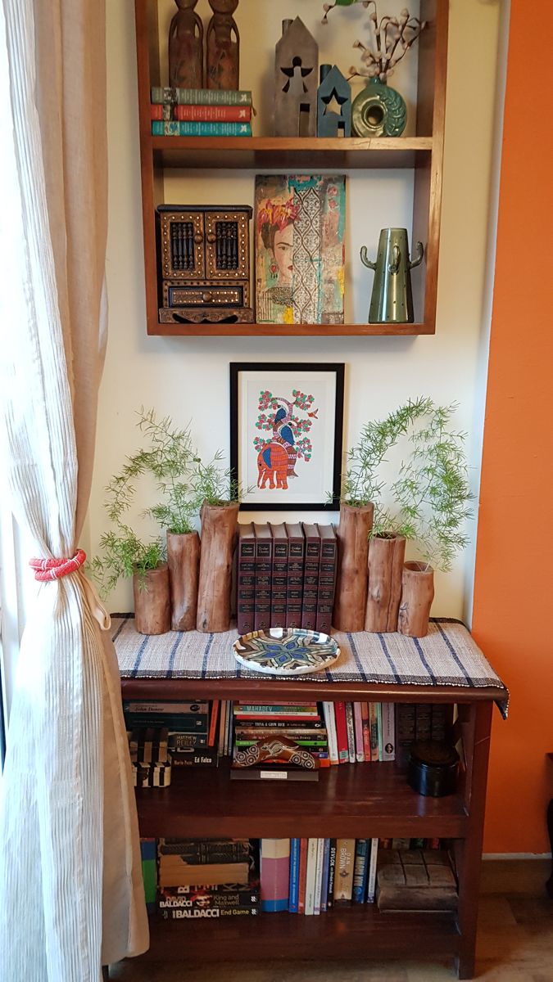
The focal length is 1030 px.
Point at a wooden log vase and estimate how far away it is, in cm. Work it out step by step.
Location: (215, 565)
Endpoints: (210, 630), (219, 505)
Apparent size = sqrt((219 - 210)^2 + (630 - 505)^2) = 125 px
Real size: about 27.5 cm
Depth = focal length * real size / apparent size = 1030 * 27.5 / 125 = 226.6 cm
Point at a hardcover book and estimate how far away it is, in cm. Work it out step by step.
Location: (246, 578)
Endpoints: (245, 633), (249, 521)
Apparent size = sqrt((249 - 245)^2 + (633 - 521)^2) = 112 px
Real size: about 24.3 cm
Depth = focal length * real size / apparent size = 1030 * 24.3 / 112 = 223.5 cm
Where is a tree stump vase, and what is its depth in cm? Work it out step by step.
Location: (352, 566)
Endpoints: (347, 630), (356, 507)
Apparent size = sqrt((356 - 347)^2 + (630 - 507)^2) = 123 px
Real size: about 26.9 cm
Depth = focal length * real size / apparent size = 1030 * 26.9 / 123 = 225.3 cm
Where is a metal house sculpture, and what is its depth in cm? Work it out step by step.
Location: (295, 80)
Endpoints: (295, 136), (296, 16)
Apparent size = sqrt((296 - 295)^2 + (136 - 16)^2) = 120 px
Real size: about 24.2 cm
Depth = focal length * real size / apparent size = 1030 * 24.2 / 120 = 207.7 cm
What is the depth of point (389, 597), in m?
2.247
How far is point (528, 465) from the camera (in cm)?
228.6
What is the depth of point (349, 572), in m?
2.239
